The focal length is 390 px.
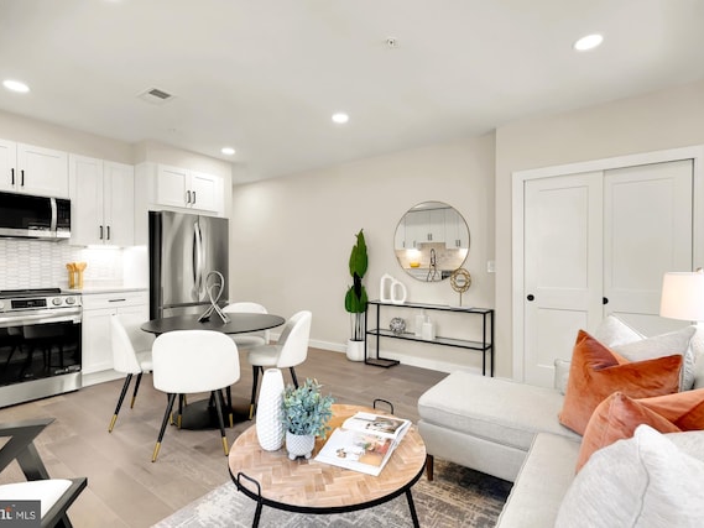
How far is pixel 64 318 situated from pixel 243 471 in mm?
3137

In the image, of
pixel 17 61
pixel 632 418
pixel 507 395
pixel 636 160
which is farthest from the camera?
pixel 636 160

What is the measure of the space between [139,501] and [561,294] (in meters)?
3.49

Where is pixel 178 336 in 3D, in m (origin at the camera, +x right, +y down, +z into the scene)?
(-1.04, 0.44, 2.35)

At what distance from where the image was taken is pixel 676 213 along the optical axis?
3.07m

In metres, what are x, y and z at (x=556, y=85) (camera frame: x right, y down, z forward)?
(1.57, -1.37, 3.02)

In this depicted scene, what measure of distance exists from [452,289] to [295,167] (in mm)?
2770

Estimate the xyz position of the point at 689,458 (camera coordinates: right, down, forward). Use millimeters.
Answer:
(556, 320, 648)

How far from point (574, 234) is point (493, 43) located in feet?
6.16

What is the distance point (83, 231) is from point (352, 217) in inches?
119

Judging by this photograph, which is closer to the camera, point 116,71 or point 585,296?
point 116,71

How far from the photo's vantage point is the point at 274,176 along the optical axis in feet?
19.9

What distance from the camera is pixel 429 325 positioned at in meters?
4.43

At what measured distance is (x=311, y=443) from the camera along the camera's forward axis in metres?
1.54

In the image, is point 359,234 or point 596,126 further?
point 359,234

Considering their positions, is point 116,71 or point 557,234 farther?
point 557,234

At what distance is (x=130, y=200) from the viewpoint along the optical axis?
14.4 feet

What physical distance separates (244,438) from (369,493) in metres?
0.68

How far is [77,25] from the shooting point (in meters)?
2.27

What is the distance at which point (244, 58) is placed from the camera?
2.63 metres

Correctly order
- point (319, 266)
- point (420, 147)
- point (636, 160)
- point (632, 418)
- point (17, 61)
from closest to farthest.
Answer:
point (632, 418)
point (17, 61)
point (636, 160)
point (420, 147)
point (319, 266)

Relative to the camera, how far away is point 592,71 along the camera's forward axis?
280cm

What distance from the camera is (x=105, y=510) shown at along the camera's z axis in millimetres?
1928
